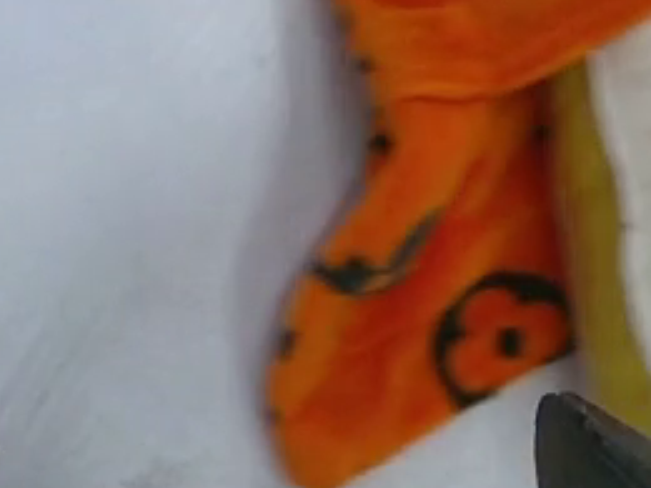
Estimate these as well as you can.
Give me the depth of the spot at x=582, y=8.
The camera is 268 mm from the spot at x=582, y=8.
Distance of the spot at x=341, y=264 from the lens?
Around 272 mm.
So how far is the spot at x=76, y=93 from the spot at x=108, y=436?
Close to 104 mm.
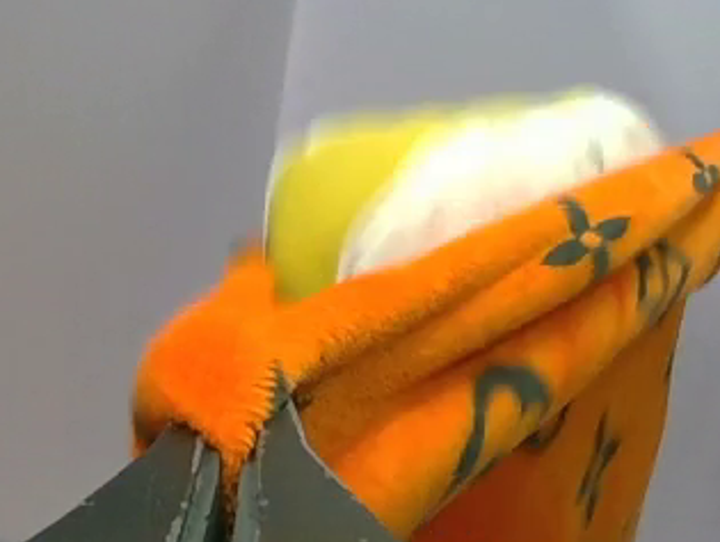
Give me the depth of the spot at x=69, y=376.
The camera is 752 mm from the spot at x=69, y=376.
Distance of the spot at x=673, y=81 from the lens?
Around 863 mm.
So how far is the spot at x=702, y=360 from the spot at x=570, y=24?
Close to 343 mm.
